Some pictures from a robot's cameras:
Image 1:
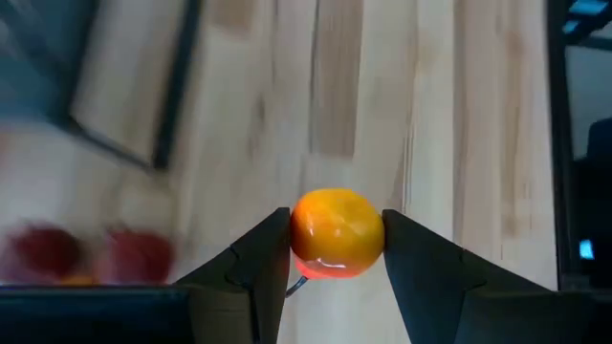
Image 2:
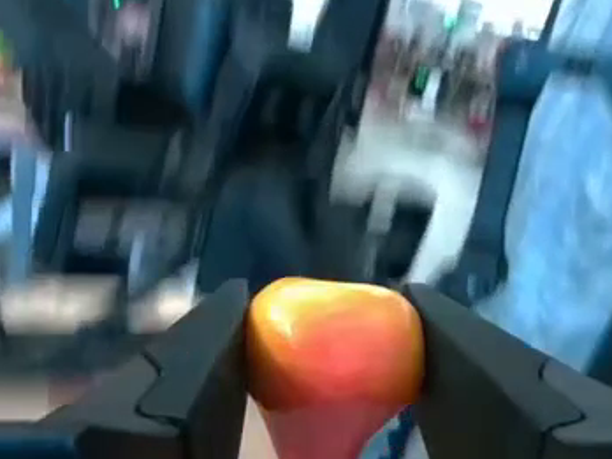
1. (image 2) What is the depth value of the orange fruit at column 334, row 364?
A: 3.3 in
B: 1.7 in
A: 3.3 in
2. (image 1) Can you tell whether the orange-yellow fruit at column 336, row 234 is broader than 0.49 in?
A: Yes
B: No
A: Yes
